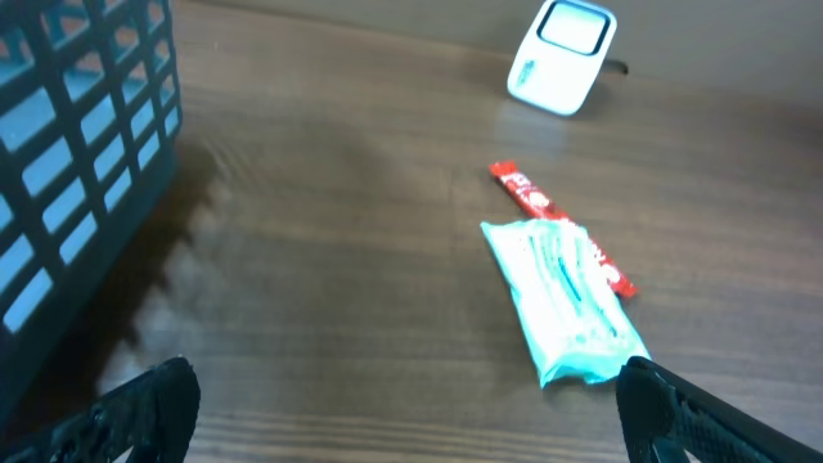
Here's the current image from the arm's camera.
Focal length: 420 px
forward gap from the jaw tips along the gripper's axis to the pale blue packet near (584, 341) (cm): 12.2
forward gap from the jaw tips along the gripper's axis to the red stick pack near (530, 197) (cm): 26.0
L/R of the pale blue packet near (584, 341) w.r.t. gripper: right
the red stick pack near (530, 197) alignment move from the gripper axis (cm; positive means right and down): 9.9, 5.6
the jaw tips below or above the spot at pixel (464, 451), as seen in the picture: above
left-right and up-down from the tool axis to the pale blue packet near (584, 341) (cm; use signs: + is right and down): 10.1, 9.3
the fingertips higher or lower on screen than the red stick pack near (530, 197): lower
